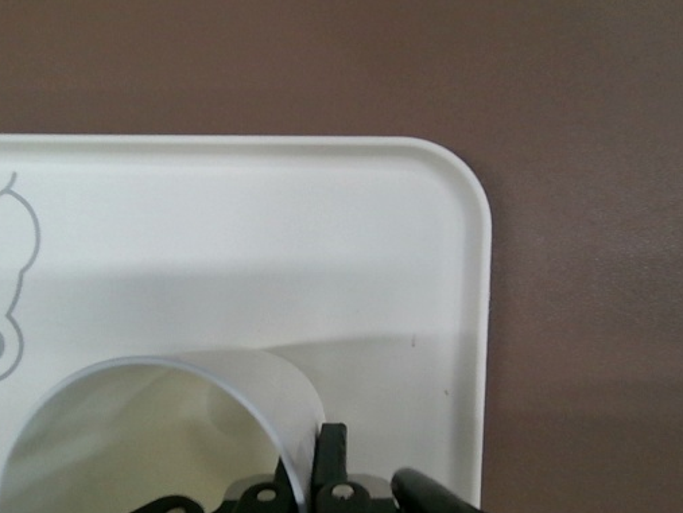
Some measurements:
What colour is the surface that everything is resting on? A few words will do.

Dull brown

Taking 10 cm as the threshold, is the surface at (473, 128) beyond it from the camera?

yep

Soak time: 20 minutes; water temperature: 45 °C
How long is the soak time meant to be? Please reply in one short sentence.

The soak time is 20 minutes.

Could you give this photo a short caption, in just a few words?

Gripper holding a white cup over a tray

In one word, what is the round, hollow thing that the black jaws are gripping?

Cup

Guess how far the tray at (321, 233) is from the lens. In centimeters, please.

20 cm

